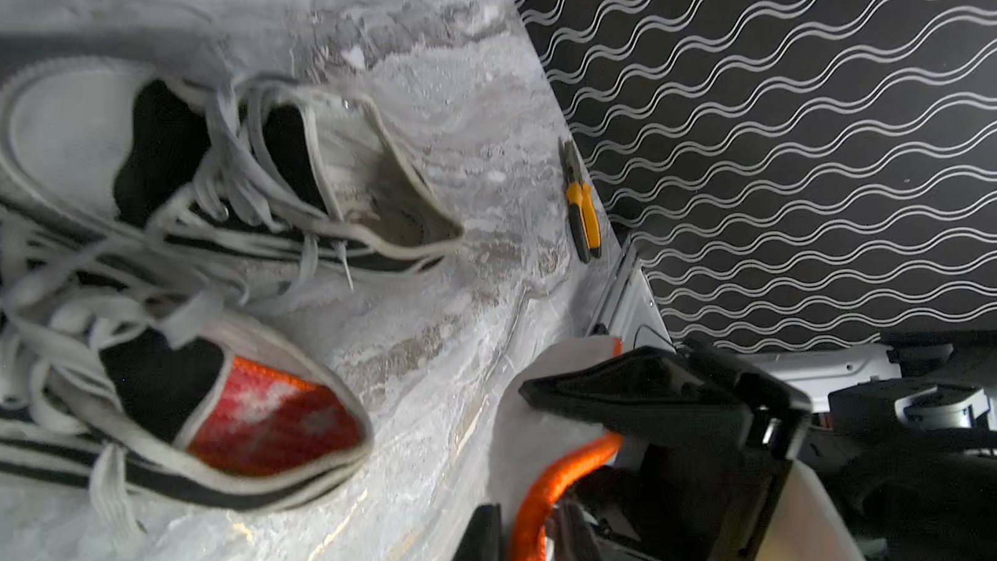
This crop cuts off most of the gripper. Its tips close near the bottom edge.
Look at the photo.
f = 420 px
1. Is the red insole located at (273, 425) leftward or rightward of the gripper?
left
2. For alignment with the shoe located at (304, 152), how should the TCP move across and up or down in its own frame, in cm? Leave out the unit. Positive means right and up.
(-11.4, 5.2)
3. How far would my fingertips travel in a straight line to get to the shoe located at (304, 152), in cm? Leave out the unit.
19.9
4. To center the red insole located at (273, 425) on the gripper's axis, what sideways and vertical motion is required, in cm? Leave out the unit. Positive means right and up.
(-14.8, -8.5)
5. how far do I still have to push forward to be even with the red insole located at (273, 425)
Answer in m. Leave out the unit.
0.120
